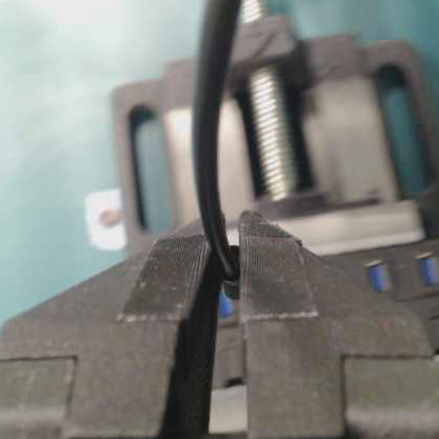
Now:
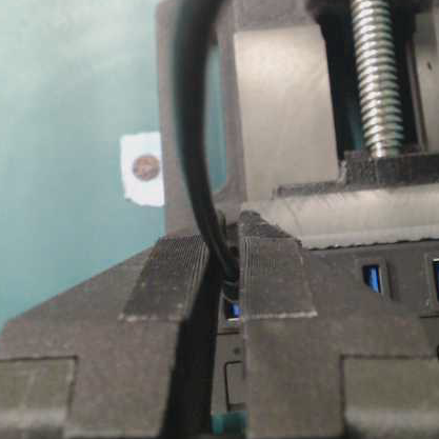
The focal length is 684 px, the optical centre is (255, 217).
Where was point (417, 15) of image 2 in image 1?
[305, 90]
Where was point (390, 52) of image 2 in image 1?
[287, 118]
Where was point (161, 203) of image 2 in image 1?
[120, 246]
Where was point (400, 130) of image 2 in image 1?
[298, 176]
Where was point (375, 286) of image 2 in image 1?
hidden
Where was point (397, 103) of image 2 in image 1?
[294, 157]
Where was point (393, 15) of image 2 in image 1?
[287, 91]
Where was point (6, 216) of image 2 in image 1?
out of view
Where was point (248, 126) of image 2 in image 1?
[183, 182]
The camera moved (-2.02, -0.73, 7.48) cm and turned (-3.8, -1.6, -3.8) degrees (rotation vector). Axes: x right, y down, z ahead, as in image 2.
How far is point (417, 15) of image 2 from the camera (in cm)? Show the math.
Same point in image 1: (305, 90)
Lens distortion: small
With the camera's turn undone = (305, 90) rotated by (3.8, 1.6, 3.8) degrees = (335, 46)
Disparity in x = 335 − 417 = -82 px
Pixels from centre = 335 − 255 = 80 px
Depth = (focal length × move right − pixels from centre × move ahead) ÷ disparity = (684 × (-2.02) − 80 × 7.48) ÷ (-82) = (-1381.68 − 598.4) ÷ (-82) = -1980.08 ÷ (-82) = 24.1 cm
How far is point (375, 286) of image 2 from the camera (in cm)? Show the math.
Same point in image 1: hidden, so can't triangulate
Depth by eye ≈ 20.3 cm
